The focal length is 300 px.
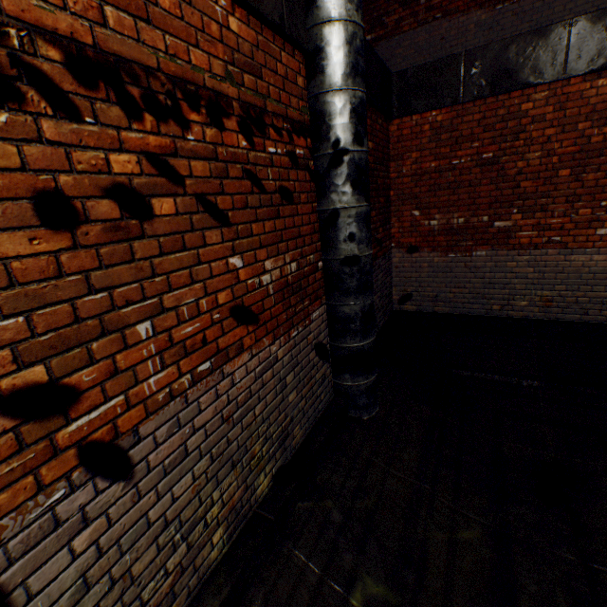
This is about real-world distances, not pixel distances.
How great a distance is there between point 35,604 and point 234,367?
134cm

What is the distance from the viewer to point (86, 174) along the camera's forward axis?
128 cm

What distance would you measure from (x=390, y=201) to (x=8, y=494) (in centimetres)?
597

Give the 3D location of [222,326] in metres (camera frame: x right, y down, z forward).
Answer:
(-0.54, 0.16, 2.03)

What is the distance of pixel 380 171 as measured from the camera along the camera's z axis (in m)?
5.08

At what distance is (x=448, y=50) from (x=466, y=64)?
8.44ft

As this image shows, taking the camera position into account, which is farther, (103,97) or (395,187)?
(395,187)

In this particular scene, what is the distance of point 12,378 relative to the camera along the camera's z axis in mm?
1107

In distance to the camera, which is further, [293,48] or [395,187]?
[395,187]

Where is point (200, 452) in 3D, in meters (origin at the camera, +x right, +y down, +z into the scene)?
(-0.65, 0.95, 1.92)

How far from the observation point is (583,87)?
417cm

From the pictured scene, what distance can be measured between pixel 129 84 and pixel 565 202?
5804 millimetres

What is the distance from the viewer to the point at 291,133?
8.66 ft

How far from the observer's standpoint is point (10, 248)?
1.08 metres

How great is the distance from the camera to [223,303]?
6.64 ft

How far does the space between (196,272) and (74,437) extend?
0.98 metres

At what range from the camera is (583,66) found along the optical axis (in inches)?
160

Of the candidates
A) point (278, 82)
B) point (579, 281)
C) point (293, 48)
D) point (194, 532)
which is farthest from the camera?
point (579, 281)

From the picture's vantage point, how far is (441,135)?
16.7 ft

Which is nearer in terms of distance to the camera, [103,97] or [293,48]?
[103,97]

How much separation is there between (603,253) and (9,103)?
21.7 feet

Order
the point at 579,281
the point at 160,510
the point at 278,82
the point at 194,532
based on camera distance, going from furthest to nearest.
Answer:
the point at 579,281 → the point at 278,82 → the point at 194,532 → the point at 160,510

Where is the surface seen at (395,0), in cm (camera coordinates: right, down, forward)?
(201, -658, 659)
